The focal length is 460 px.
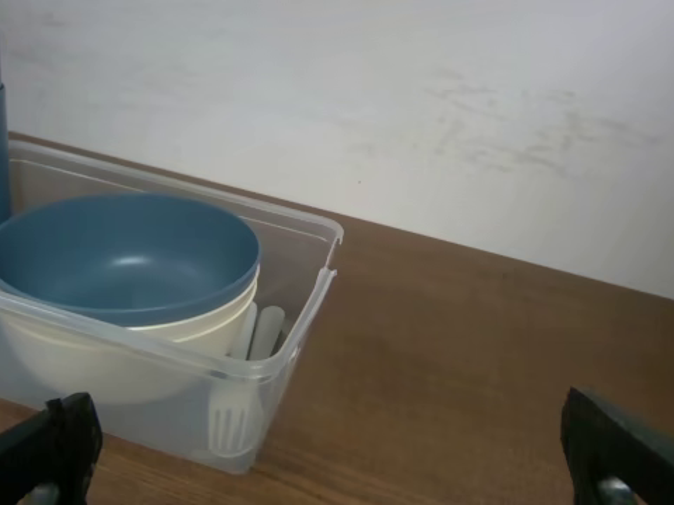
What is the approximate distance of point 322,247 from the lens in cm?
36.3

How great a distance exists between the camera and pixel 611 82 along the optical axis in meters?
0.513

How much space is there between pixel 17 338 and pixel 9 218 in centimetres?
12.1

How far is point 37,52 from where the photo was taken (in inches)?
24.44

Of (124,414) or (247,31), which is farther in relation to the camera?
(247,31)

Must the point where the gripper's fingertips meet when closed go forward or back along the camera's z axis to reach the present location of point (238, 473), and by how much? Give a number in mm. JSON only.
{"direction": "forward", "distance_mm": 173}

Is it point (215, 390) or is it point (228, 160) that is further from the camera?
point (228, 160)

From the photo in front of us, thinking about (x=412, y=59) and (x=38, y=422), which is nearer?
(x=38, y=422)

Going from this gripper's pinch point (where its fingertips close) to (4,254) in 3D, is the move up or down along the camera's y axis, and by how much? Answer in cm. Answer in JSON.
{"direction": "up", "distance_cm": 3.3}

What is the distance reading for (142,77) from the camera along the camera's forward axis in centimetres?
60.9

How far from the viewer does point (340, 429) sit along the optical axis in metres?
0.312

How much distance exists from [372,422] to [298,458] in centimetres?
6.3

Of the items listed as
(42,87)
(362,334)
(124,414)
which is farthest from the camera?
(42,87)

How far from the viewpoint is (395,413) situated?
33.6 centimetres

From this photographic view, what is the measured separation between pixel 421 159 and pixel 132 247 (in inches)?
14.68

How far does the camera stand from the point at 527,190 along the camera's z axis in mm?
582

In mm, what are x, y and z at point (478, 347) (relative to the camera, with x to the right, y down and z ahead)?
(130, 88, 426)

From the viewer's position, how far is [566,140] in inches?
21.56

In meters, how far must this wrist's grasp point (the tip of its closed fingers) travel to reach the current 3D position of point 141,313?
0.173

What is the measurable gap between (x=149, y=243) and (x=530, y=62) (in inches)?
17.76

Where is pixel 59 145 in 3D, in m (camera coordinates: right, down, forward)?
(-0.424, -0.164, 0.675)

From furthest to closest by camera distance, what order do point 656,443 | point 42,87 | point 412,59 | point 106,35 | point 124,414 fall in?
point 42,87 → point 106,35 → point 412,59 → point 124,414 → point 656,443

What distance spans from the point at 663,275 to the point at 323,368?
0.493 metres

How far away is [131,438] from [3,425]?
7.7cm

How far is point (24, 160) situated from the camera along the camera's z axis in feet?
1.281

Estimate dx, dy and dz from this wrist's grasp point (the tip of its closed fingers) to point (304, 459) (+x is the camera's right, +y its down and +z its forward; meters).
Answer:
(-0.017, 0.096, 0.192)

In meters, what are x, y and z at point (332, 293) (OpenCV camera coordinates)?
(-0.005, 0.041, 0.458)
